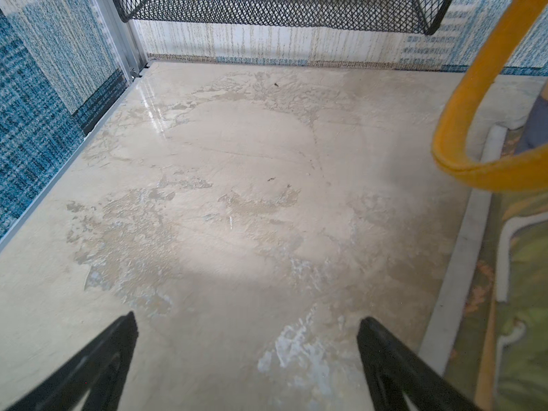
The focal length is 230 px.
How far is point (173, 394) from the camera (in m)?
0.135
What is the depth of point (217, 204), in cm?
21.0
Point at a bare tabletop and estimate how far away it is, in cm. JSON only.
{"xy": [215, 178], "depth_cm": 23.0}
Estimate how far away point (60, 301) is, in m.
0.168
